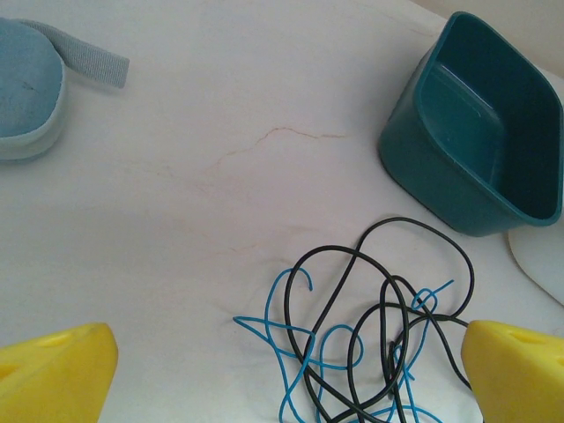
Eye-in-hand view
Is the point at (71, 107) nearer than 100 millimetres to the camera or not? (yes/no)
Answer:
no
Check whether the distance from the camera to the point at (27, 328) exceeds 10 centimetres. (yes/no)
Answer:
yes
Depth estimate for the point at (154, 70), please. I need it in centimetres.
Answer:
25.5 centimetres
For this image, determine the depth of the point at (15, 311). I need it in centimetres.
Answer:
16.6 centimetres
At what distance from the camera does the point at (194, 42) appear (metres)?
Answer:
0.283 metres
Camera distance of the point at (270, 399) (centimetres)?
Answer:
19.7 centimetres
